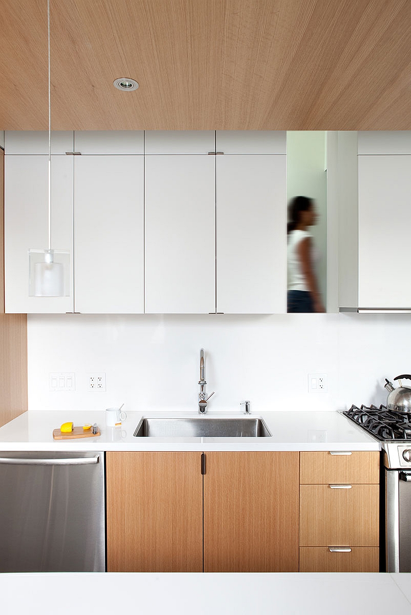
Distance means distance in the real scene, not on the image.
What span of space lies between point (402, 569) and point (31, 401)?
2.16 m

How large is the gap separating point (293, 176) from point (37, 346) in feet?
6.20

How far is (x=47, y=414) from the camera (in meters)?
2.51

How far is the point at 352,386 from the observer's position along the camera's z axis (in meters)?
2.62

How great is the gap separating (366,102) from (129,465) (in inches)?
71.9

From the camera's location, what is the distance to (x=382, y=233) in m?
2.26

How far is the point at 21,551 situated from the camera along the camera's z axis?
6.61 feet

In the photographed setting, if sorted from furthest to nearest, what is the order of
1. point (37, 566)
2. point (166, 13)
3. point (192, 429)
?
point (192, 429)
point (37, 566)
point (166, 13)

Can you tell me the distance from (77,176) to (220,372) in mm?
1385

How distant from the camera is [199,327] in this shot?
260cm

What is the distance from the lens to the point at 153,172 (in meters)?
2.30

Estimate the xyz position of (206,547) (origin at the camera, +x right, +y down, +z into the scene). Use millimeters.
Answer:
(5, 1130, 2012)

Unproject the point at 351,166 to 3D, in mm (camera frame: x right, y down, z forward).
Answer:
(805, -774, 2348)

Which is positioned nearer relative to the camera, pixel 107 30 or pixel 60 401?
pixel 107 30

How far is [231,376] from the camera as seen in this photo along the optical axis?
261cm

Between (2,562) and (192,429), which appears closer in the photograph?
(2,562)

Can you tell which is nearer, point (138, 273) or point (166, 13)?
point (166, 13)

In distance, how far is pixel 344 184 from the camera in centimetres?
249

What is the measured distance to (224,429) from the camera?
97.3 inches

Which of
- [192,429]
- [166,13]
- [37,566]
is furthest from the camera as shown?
[192,429]

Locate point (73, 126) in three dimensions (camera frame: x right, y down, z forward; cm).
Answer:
(-54, -74, 175)

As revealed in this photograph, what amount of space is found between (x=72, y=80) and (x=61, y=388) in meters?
1.78

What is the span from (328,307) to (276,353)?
420 millimetres
